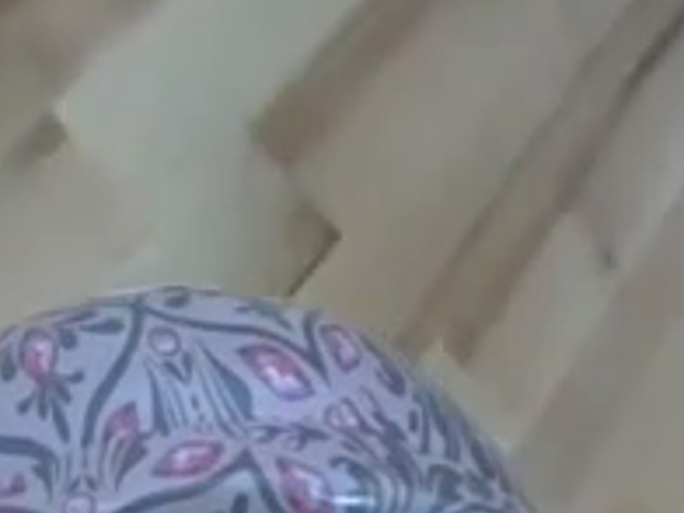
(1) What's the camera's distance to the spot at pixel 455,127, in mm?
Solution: 406 millimeters.
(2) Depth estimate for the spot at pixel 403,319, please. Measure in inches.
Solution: 14.8 inches.
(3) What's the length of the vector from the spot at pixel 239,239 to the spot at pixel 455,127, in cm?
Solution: 9.4 centimeters.
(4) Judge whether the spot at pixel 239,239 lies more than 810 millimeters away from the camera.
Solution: No.
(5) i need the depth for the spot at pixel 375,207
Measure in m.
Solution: 0.380 meters.
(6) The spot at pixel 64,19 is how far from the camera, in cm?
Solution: 33.1 centimeters.
